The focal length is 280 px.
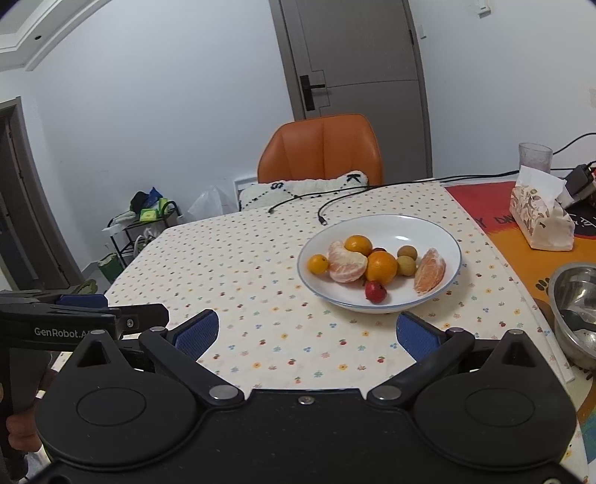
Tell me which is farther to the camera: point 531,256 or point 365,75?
point 365,75

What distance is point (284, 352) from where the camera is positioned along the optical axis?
277mm

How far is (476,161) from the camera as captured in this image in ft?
3.708

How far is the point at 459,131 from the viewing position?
121.8cm

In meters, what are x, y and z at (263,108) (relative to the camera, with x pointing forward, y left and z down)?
(1.630, 0.273, -0.884)

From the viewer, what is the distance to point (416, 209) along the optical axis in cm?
50.5

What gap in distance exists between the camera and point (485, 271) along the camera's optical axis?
0.308 m

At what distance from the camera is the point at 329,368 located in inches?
9.87

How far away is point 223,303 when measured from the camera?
1.211 feet

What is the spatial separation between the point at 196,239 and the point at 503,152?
115.6cm

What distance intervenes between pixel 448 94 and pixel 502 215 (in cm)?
117.6

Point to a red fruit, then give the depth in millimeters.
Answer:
(375, 291), 297 millimeters

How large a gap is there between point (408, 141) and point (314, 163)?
1.027 m

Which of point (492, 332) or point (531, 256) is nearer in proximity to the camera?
point (492, 332)

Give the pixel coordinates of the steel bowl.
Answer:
[576,298]

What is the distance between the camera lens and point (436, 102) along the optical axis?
1.393 m

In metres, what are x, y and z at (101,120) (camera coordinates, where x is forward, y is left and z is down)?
(1.601, 1.627, -1.000)

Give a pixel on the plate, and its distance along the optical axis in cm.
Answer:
(443,238), 34.0 cm

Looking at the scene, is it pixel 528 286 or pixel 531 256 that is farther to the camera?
pixel 531 256

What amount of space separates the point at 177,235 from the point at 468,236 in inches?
24.48
